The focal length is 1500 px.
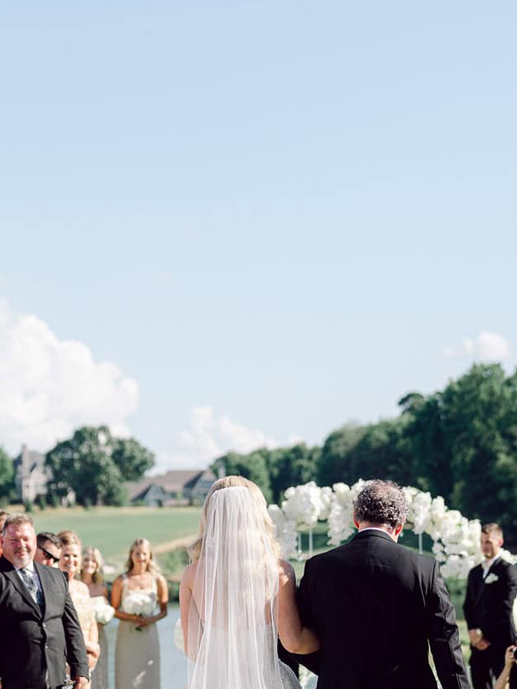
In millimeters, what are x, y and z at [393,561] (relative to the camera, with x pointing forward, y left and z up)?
(6628, -599, -965)

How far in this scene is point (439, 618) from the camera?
21.8 ft

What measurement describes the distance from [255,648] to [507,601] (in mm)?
8771

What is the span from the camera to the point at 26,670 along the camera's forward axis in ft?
35.5

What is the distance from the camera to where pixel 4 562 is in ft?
36.0

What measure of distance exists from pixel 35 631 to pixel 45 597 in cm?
34

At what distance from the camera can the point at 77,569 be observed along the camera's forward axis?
45.3 feet

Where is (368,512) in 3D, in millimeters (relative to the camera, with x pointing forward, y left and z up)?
(6801, -500, -767)

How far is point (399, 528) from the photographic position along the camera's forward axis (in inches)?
272

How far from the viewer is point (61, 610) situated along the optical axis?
11263 millimetres

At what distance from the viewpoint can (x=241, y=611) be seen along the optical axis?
6.45 m

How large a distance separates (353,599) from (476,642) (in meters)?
8.97

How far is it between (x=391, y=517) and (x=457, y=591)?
27990mm

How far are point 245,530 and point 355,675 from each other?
0.80 meters

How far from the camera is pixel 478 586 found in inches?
598

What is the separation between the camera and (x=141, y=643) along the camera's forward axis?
48.9 ft

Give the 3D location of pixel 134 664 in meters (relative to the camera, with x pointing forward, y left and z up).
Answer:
(14.93, 1.25, -3.22)

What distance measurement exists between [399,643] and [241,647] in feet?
2.39
